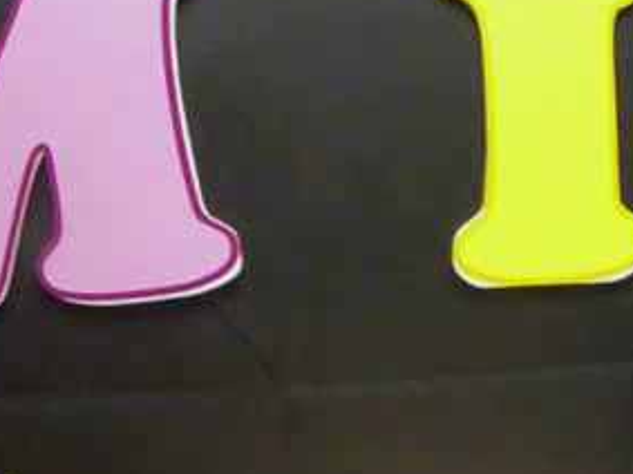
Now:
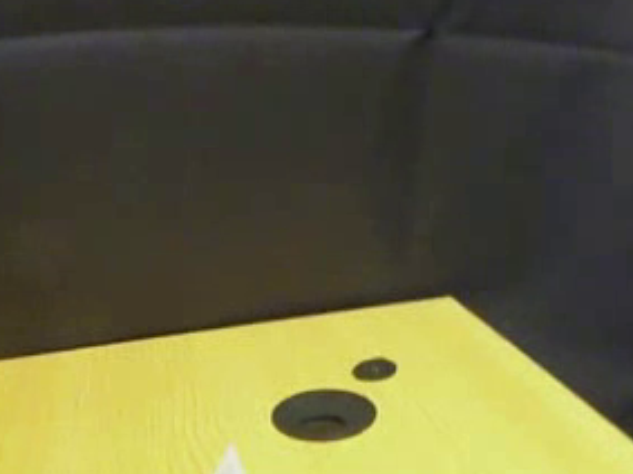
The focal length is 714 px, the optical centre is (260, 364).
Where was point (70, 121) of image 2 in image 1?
[389, 436]
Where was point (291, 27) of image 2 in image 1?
[551, 365]
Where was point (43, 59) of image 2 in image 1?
[372, 393]
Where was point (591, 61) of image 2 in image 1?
out of view
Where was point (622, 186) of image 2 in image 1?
out of view
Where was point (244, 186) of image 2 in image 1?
out of view
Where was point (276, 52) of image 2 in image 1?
[539, 384]
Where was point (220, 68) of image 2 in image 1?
[498, 398]
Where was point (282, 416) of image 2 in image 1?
out of view
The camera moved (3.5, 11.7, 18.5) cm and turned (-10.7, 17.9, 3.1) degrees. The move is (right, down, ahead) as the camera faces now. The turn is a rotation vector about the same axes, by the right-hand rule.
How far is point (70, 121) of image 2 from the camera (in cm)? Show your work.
Match in image 1: (389, 436)
Lens distortion: too large to triangulate
Estimated depth ≈ 38.2 cm
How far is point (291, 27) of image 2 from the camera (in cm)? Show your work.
Match in image 1: (551, 365)
Lens distortion: too large to triangulate
Estimated depth ≈ 38.2 cm
